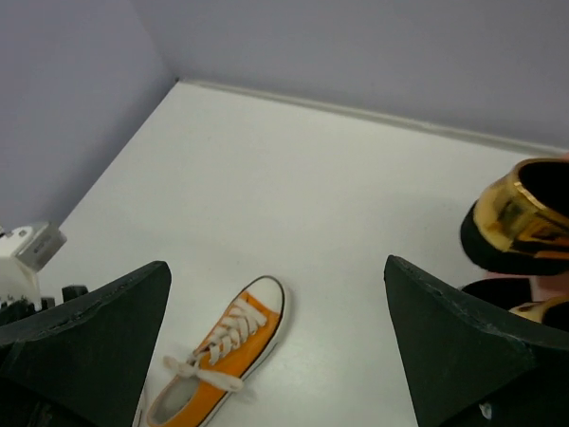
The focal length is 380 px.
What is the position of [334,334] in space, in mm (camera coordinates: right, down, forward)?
(71, 172, 528)

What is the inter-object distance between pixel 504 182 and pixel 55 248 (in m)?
0.379

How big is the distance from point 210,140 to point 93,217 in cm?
27.7

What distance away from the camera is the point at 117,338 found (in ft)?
0.340

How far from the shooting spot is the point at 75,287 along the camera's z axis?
1.088 feet

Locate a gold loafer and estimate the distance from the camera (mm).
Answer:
(529, 220), 274 mm

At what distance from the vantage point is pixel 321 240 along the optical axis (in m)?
0.612

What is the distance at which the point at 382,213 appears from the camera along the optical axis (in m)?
0.616

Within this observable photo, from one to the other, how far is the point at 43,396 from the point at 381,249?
0.548 meters

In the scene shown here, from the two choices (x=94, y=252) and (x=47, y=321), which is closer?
(x=47, y=321)

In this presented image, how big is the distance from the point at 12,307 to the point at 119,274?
13.94 inches

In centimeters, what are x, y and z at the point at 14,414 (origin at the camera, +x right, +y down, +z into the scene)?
(-4.8, 3.6, 6.7)

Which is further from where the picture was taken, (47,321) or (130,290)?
(130,290)

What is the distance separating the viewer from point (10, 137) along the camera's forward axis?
64.3cm

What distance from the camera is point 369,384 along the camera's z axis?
48.4cm

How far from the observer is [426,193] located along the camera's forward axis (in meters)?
0.621

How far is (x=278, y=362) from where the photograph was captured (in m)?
0.524
